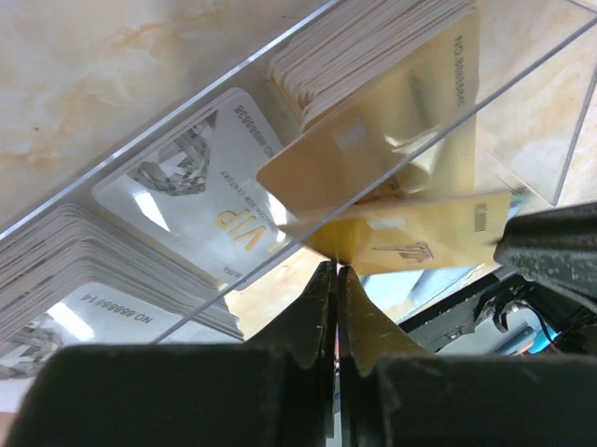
the spot at (x=450, y=241) camera range (m) = 0.118
spatial distance the spot at (x=303, y=69) to the spot at (x=537, y=199) (m) = 0.283
range to the spot at (x=70, y=113) (m) = 0.110
the spot at (x=450, y=241) to the spot at (x=124, y=284) straight line (m) = 0.094
